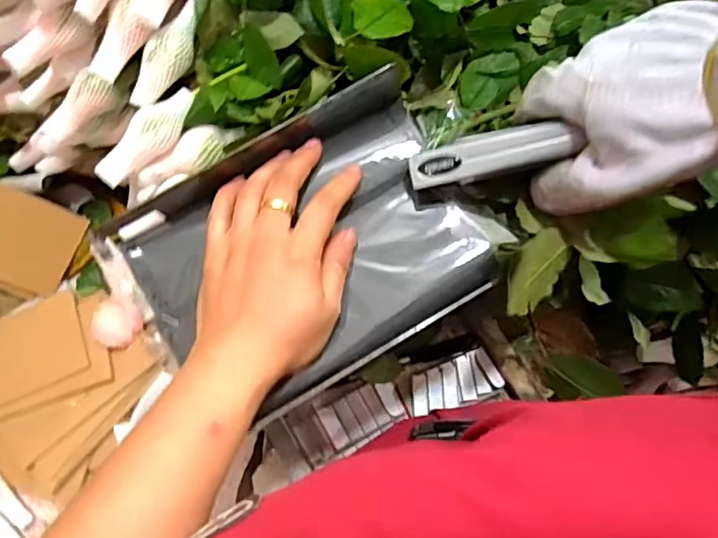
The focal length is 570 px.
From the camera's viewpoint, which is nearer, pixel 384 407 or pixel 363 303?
pixel 363 303

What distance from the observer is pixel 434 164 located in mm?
347

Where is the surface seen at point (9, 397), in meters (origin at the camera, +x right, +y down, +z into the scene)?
(-0.307, 0.113, 0.484)

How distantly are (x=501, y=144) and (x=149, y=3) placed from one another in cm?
24.6

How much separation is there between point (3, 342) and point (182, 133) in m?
0.28

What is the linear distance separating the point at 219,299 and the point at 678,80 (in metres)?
0.26

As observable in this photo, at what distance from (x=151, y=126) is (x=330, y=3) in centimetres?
15.0

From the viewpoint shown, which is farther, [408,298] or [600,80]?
[408,298]

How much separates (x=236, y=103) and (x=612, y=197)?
240 mm

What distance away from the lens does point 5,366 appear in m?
0.49

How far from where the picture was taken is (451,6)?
0.37 meters

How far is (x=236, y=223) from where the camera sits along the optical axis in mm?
342

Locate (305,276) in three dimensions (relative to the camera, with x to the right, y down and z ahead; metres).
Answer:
(-0.031, 0.004, 0.322)

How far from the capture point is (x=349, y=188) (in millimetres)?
351

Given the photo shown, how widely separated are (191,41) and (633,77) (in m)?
0.28

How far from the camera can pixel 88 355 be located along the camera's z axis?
0.49 metres

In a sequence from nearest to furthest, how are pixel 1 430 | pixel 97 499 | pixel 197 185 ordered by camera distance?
pixel 97 499 < pixel 197 185 < pixel 1 430

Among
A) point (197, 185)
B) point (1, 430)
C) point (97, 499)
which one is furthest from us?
point (1, 430)

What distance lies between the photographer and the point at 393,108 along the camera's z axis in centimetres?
38.4

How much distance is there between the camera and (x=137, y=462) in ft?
0.92

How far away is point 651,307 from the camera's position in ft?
1.40

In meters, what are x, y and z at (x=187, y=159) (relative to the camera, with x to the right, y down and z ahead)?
(-0.123, -0.079, 0.402)

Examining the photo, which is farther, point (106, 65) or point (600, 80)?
point (106, 65)
